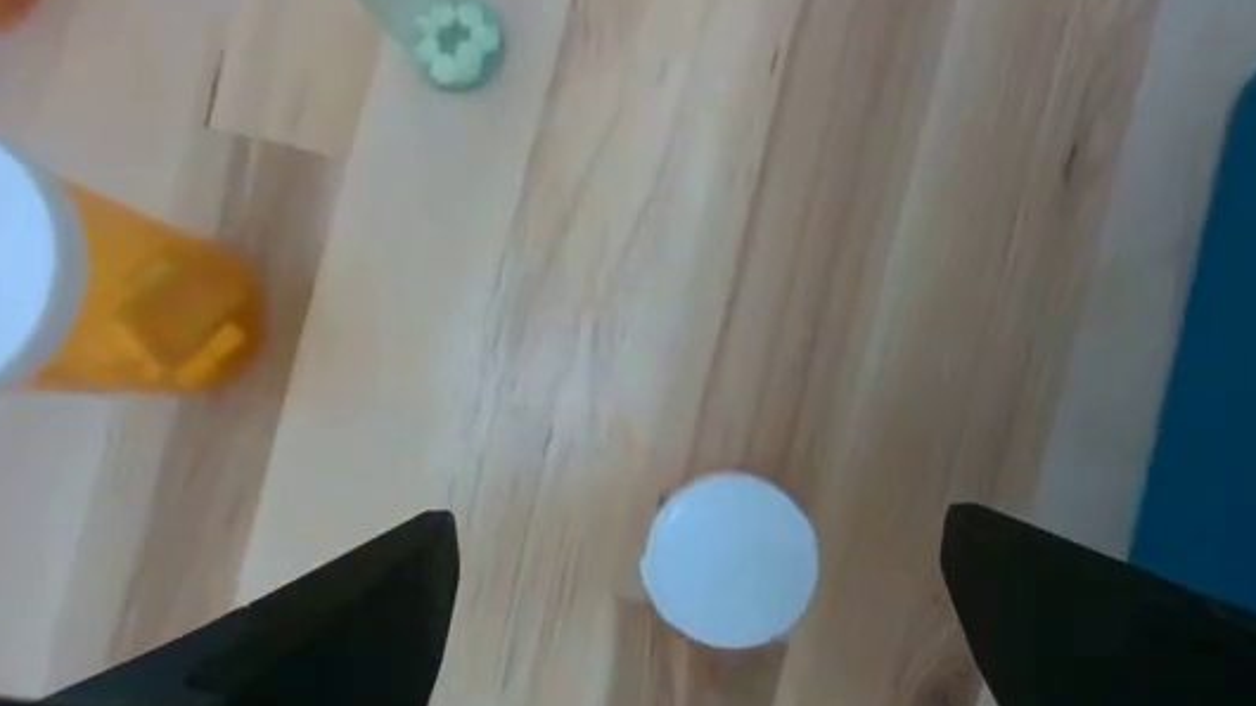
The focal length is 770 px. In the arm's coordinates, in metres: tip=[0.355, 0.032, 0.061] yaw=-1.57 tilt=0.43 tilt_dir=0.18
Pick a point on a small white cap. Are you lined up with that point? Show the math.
Small white cap: at (731, 562)
Spot straight below the gripper: (696, 541)
Offset right in the image ≈ 0.005 m
Offset up in the image ≈ -0.003 m
Image right, in the arm's axes = (cos(yaw), sin(yaw)) = (cos(-1.57), sin(-1.57)) = (0.001, -1.000)
Image up, in the arm's axes = (-sin(yaw), cos(yaw)) = (1.000, 0.001)
Move = offset right × image right + offset up × image up = 0.005 × (0.001, -1.000) + (-0.003) × (1.000, 0.001) = (-0.003, -0.005) m
Target = tip + move = (0.355, 0.032) + (-0.003, -0.005) = (0.352, 0.027) m
Length of the move = √((-0.003)² + (-0.005)²) = 0.006 m
Lined up (within 0.02 m)? 0.006 < 0.02, so yes
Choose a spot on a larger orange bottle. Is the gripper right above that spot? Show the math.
Larger orange bottle: at (3, 273)
Spot straight below the gripper: (696, 541)
Offset right in the image ≈ -0.107 m
Offset up in the image ≈ 0.041 m
Image right, in the arm's axes = (cos(yaw), sin(yaw)) = (cos(-1.57), sin(-1.57)) = (0.001, -1.000)
Image up, in the arm's axes = (-sin(yaw), cos(yaw)) = (1.000, 0.001)
Move = offset right × image right + offset up × image up = -0.107 × (0.001, -1.000) + 0.041 × (1.000, 0.001) = (0.041, 0.107) m
Target = tip + move = (0.355, 0.032) + (0.041, 0.107) = (0.396, 0.139) m
Length of the move = √(0.041² + 0.107²) = 0.115 m
Lined up (within 0.02 m)? 0.115 ≥ 0.02, so no
